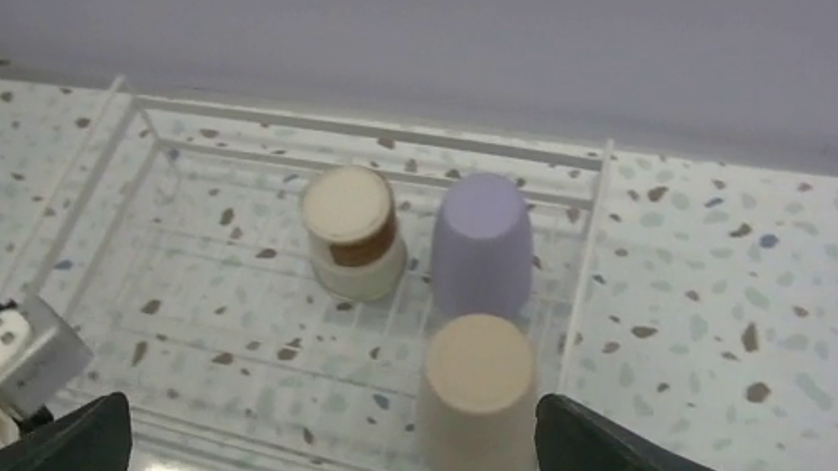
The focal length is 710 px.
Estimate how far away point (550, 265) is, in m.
0.60
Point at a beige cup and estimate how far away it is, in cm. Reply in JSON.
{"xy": [477, 389], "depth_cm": 38.1}
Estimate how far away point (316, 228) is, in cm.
49.7
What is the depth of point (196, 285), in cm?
64.6
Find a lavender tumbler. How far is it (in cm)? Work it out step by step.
Pixel: (480, 244)
Edges: (432, 247), (532, 247)
Apparent span = 532 − 432 = 100 px
Physical span ≈ 6.7 cm
Distance from the camera = focal length × physical span ÷ apparent span = 710 × 6.7 ÷ 100 = 47.6 cm
